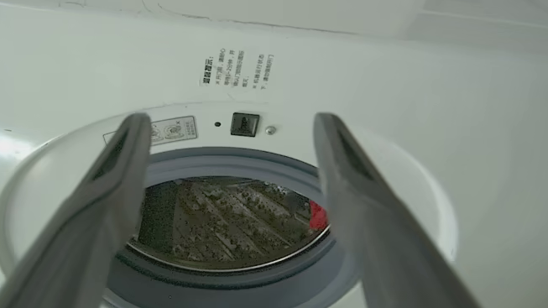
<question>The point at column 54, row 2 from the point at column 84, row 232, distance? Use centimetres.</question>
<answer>It's about 22.4 centimetres.</answer>
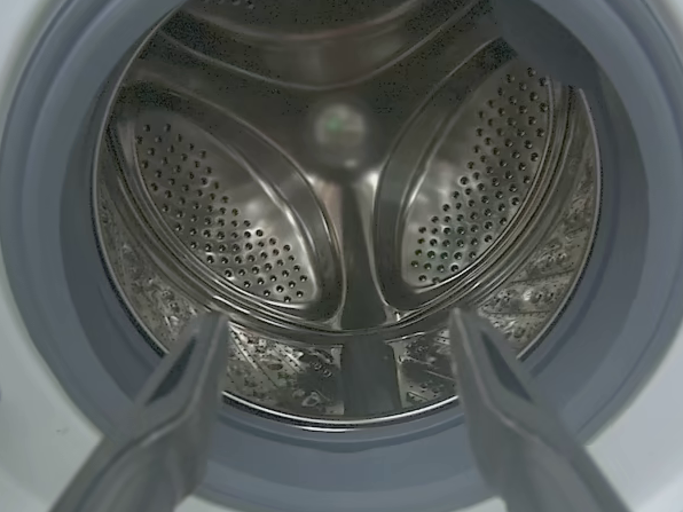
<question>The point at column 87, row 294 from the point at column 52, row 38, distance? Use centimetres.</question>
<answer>It's about 13.5 centimetres.</answer>
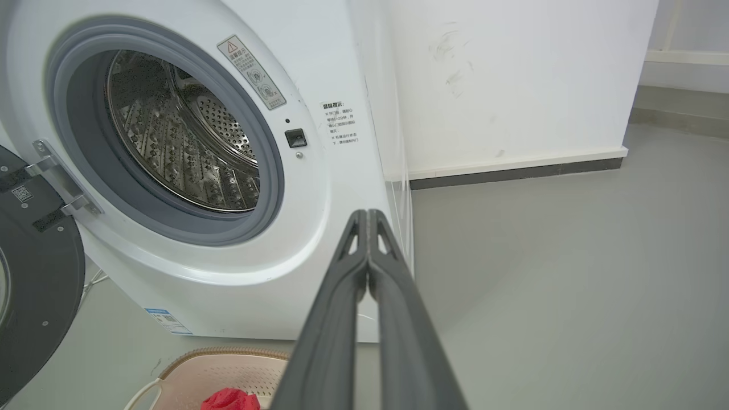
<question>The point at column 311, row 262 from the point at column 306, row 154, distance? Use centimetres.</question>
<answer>It's about 17.9 centimetres.</answer>
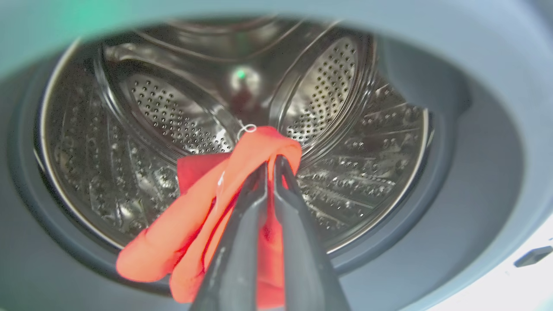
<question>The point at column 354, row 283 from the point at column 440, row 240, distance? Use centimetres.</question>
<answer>It's about 10.8 centimetres.</answer>
